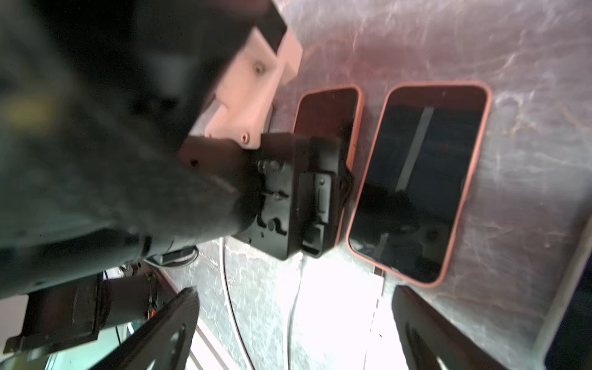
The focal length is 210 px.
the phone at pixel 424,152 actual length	15.2 cm.
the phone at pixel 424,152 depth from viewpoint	17.1 cm.
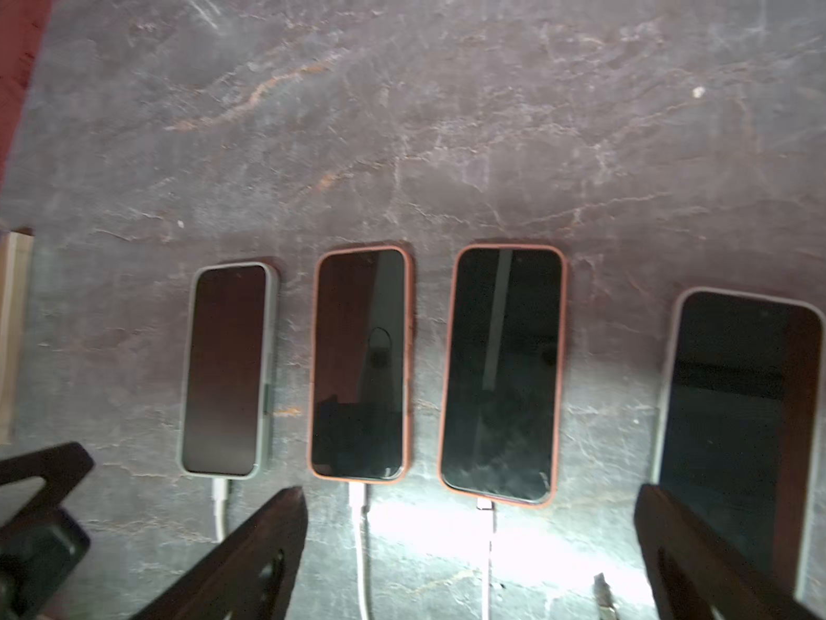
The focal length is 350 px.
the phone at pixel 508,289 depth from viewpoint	23.4 cm.
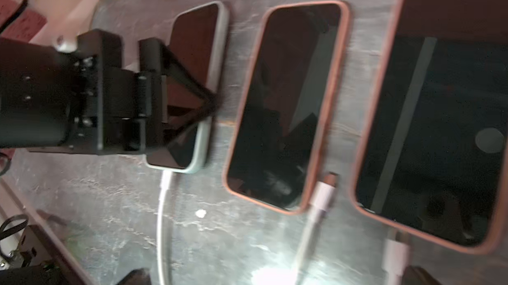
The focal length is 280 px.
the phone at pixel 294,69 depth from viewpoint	21.6 cm.
